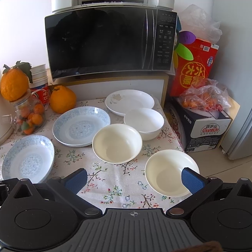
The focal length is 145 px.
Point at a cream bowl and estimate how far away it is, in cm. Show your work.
Location: (117, 143)
Edges: (92, 143), (142, 143)
Apparent size = 142 - 92 = 50 px
Real size: about 11.7 cm
Distance from the camera = focal length * real size / apparent size = 145 * 11.7 / 50 = 33.9 cm
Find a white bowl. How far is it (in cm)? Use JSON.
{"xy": [144, 121], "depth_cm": 44.4}
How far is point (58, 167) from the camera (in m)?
0.315
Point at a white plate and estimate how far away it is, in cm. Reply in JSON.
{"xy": [130, 101], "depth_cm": 54.4}
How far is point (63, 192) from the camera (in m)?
0.068
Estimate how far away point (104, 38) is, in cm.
38.7
